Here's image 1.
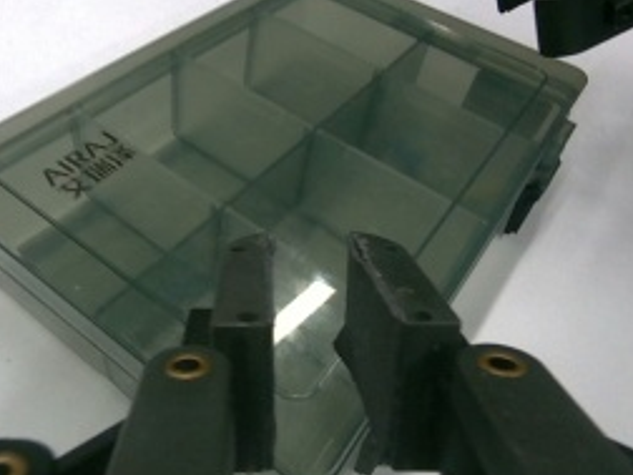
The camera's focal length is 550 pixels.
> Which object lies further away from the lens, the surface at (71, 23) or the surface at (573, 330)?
The surface at (71, 23) is further.
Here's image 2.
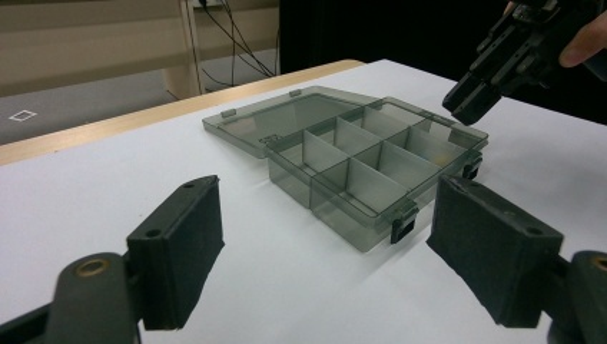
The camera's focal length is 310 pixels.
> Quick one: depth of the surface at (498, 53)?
Looks like 0.296 m.
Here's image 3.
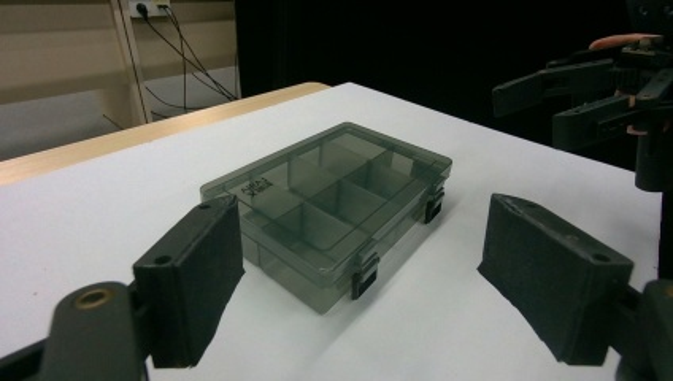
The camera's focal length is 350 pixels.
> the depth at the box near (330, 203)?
Roughly 0.306 m from the viewpoint.
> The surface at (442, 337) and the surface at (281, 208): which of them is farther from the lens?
The surface at (281, 208), it's more distant.
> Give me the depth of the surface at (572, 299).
0.070 m, roughly.
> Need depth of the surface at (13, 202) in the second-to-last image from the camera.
That's 0.273 m.
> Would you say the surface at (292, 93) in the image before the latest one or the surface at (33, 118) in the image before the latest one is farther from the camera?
the surface at (33, 118) in the image before the latest one
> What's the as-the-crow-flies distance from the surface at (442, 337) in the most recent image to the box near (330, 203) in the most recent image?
Estimated: 0.138 m.
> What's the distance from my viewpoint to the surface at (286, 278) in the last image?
Around 0.245 m.
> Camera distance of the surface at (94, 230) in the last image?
Approximately 0.284 m.
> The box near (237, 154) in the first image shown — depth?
Maybe 0.213 m.
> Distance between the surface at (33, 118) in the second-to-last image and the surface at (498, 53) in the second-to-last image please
Roughly 2.343 m.
